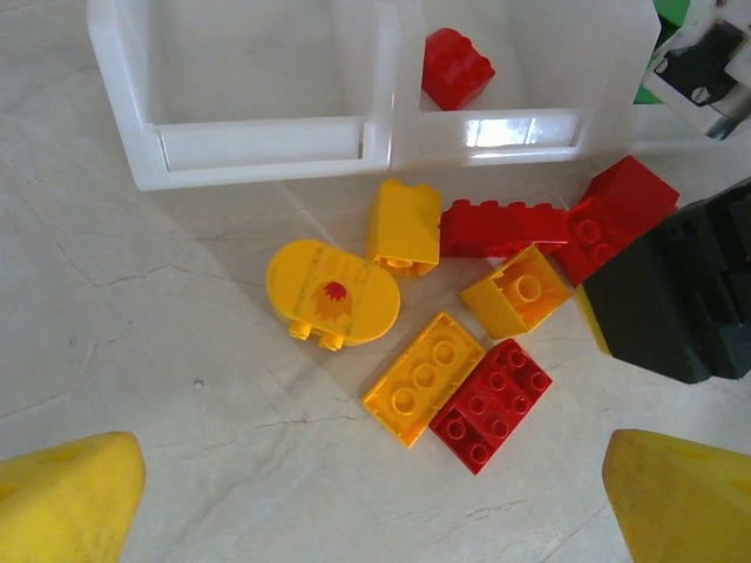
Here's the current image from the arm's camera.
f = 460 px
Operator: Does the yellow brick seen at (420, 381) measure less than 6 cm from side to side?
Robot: Yes
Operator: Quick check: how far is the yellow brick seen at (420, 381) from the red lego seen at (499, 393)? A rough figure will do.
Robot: 4 cm
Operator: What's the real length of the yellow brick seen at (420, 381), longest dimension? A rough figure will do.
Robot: 6 cm
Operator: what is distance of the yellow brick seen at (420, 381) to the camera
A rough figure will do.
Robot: 23 cm
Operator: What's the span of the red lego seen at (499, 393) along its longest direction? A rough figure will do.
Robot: 6 cm
